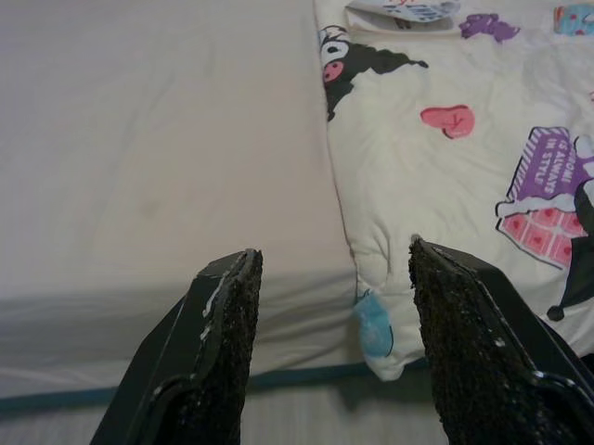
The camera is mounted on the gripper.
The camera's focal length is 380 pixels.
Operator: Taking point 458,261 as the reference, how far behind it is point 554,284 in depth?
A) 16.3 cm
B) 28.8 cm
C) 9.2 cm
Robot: B)
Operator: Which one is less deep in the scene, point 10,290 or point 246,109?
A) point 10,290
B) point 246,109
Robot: A)
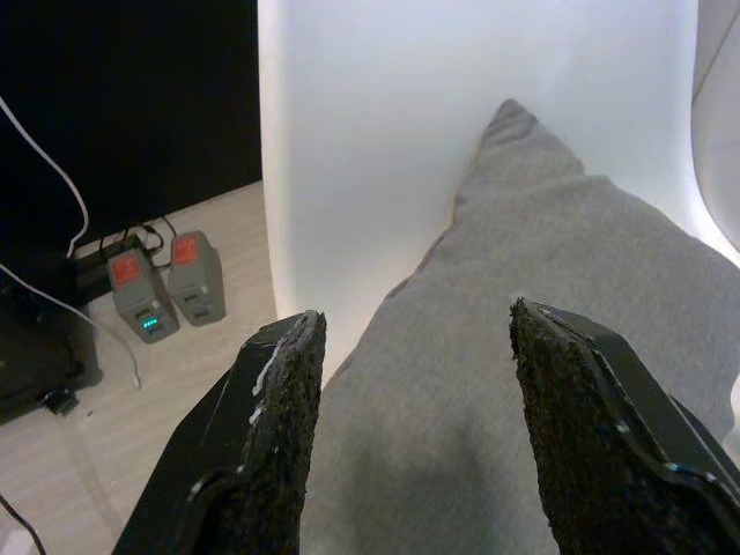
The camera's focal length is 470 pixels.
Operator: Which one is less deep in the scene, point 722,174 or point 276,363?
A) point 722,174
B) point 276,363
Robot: B)
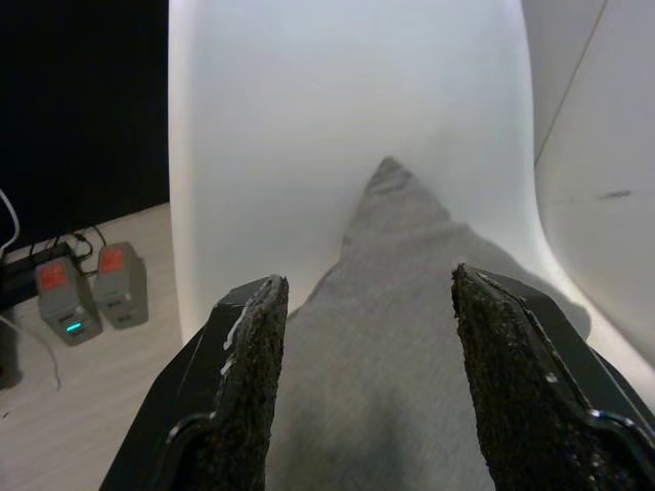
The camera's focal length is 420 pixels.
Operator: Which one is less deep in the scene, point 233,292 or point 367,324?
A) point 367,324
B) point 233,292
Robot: B)
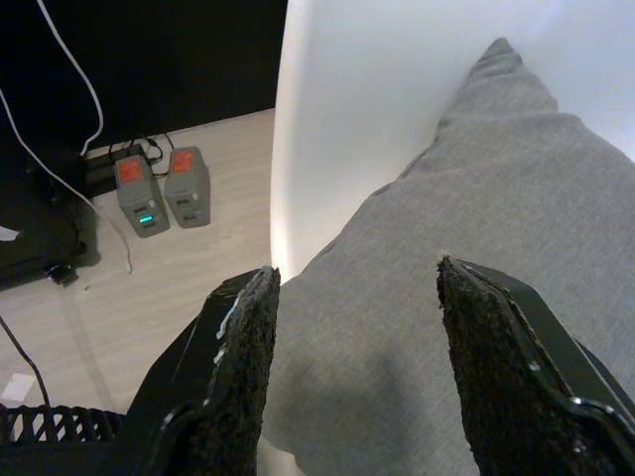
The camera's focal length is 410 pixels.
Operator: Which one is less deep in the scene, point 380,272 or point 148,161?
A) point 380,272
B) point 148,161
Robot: A)
